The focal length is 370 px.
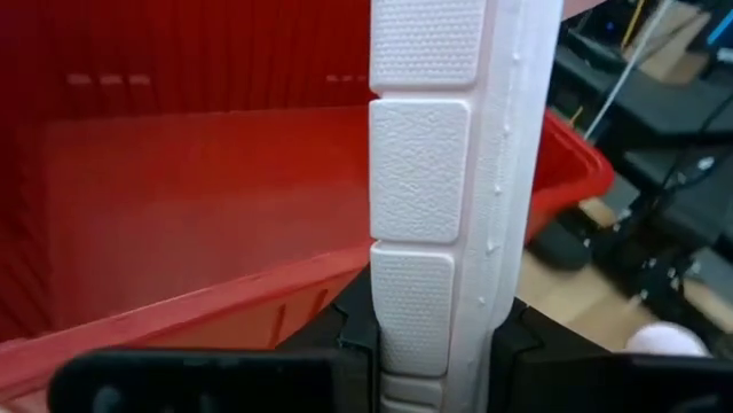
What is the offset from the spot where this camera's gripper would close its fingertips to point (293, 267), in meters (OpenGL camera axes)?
(-0.054, -0.014, -0.104)

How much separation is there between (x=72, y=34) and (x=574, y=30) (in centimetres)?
118.7

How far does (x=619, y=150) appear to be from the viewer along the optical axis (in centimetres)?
86.2

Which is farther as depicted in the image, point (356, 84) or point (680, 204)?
point (356, 84)

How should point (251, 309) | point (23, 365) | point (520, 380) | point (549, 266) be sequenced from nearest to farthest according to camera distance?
1. point (520, 380)
2. point (23, 365)
3. point (251, 309)
4. point (549, 266)

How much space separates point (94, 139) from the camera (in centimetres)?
47.8

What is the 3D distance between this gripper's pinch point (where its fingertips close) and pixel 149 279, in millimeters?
368

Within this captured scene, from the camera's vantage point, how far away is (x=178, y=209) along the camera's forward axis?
451 mm

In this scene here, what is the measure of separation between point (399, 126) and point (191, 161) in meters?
0.512

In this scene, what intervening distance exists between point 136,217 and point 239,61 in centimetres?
26.6

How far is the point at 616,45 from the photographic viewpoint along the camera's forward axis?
1096 millimetres

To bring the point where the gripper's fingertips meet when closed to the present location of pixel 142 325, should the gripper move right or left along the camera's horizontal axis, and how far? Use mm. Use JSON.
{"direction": "left", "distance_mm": 115}

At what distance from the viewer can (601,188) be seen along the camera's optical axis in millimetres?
394

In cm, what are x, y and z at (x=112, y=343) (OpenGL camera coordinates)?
(-11.4, -5.9, -16.2)

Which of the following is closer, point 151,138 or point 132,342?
point 132,342

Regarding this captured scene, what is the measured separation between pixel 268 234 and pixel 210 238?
0.068 metres

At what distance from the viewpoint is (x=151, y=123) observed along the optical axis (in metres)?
0.528

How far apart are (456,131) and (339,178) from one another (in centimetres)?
52.0

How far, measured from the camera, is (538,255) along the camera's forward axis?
588 millimetres

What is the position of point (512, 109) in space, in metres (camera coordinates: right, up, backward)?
(0.023, 0.016, -0.059)

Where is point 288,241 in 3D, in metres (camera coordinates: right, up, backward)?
(-0.104, -0.040, -0.470)

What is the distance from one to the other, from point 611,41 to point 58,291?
1.393m

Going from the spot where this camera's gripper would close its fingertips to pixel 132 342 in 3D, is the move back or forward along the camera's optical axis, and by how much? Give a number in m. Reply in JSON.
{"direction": "forward", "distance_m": 0.057}

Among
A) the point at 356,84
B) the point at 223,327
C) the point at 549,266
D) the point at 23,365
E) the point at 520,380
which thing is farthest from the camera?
the point at 356,84

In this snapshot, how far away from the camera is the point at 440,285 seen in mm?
67

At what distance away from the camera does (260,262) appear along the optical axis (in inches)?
17.27

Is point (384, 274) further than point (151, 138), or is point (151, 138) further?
point (151, 138)
